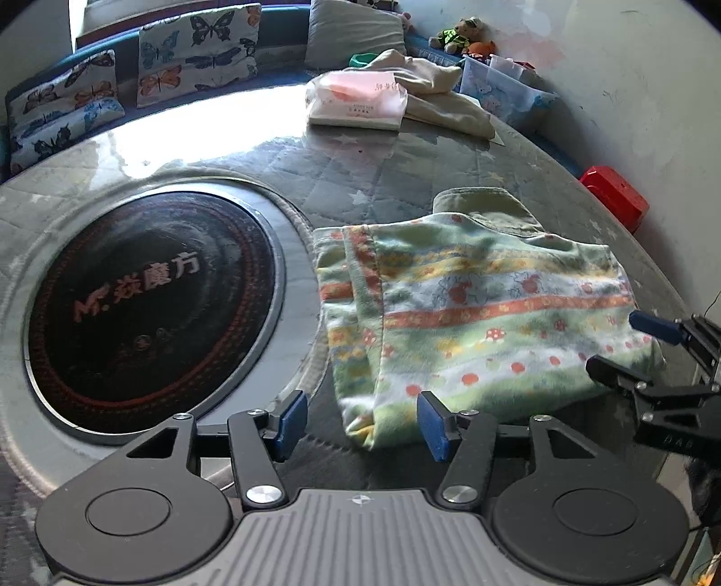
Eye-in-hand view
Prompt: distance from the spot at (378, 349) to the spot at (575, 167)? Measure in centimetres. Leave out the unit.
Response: 159.2

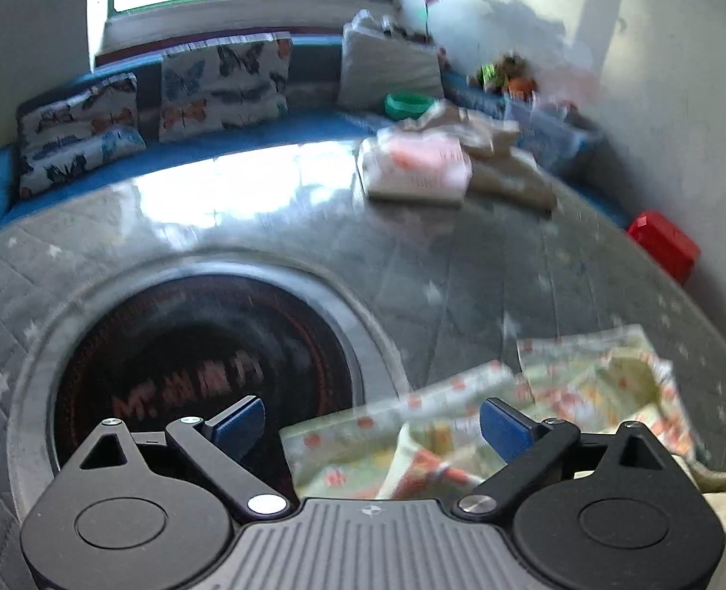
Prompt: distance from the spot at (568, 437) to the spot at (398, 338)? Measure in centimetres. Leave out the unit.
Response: 18.8

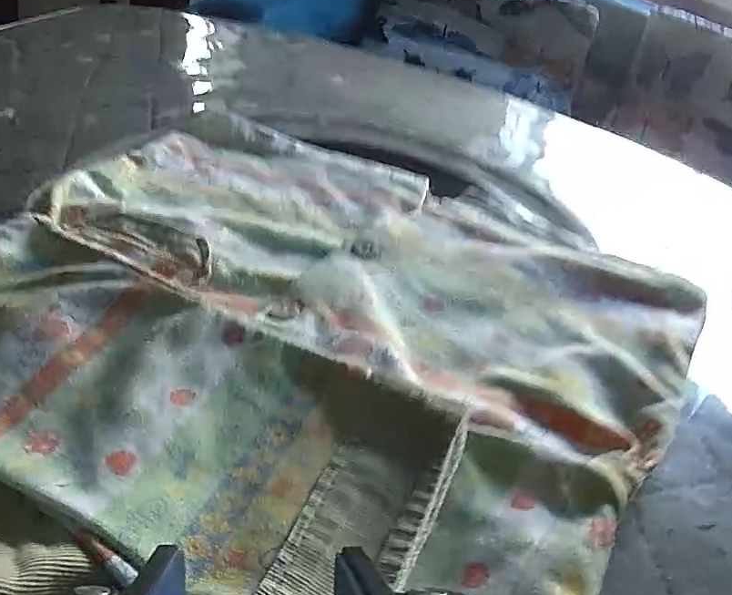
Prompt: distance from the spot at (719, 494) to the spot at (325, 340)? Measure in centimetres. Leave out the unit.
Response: 17.2

